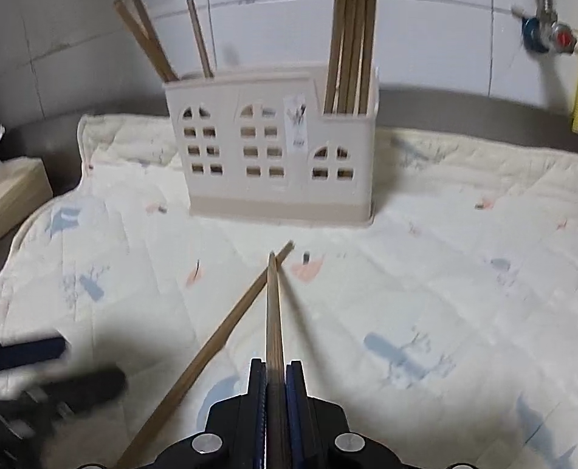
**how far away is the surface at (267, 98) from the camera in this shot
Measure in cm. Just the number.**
28.3

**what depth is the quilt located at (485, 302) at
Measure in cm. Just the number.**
23.8

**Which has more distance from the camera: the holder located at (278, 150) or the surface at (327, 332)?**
holder located at (278, 150)

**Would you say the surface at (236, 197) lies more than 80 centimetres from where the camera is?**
no

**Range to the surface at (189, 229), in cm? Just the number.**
34.7

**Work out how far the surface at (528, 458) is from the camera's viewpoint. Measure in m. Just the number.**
0.136

